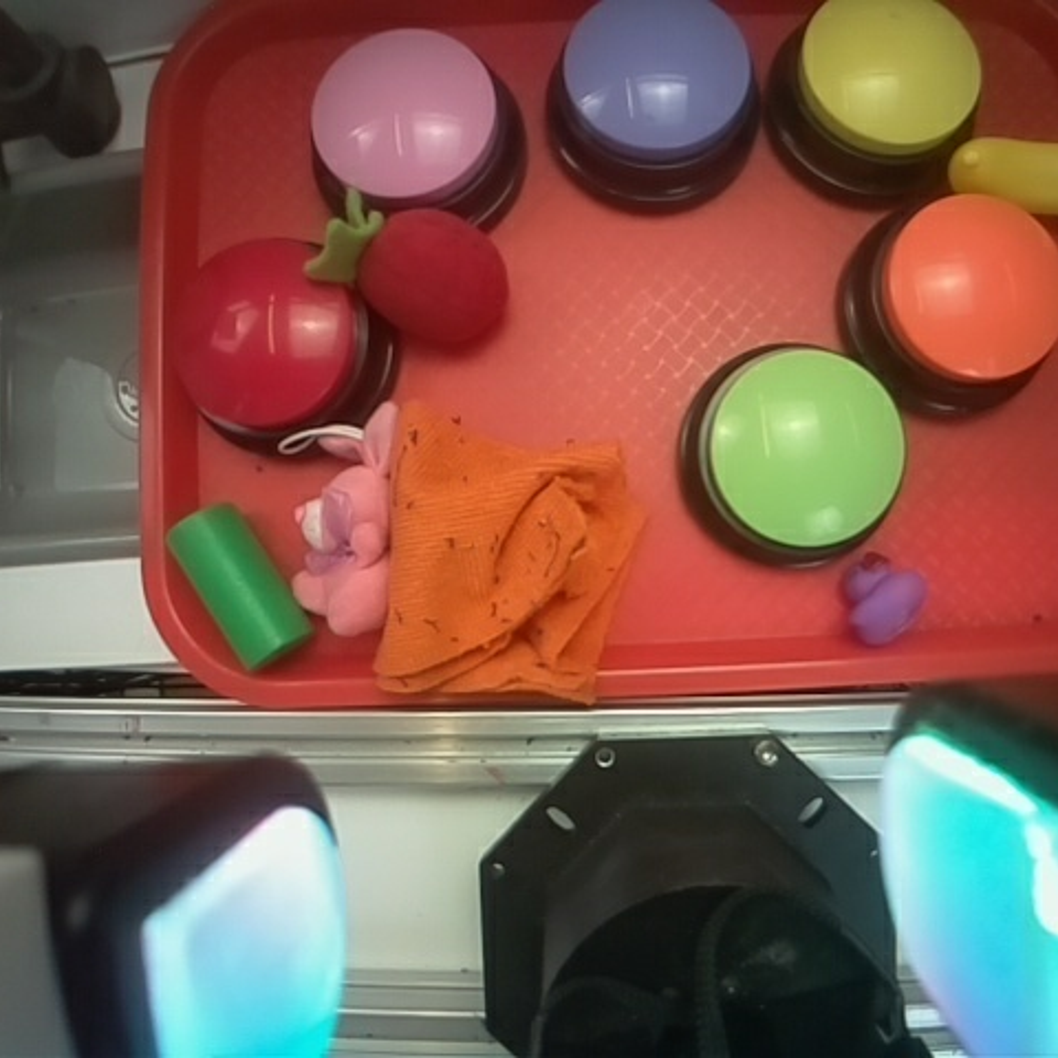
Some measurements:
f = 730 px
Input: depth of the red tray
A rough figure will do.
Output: Roughly 0.30 meters
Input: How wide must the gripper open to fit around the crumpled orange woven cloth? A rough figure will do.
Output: Roughly 0.09 meters
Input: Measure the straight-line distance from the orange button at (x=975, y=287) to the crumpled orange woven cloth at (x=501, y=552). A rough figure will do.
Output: Roughly 0.20 meters
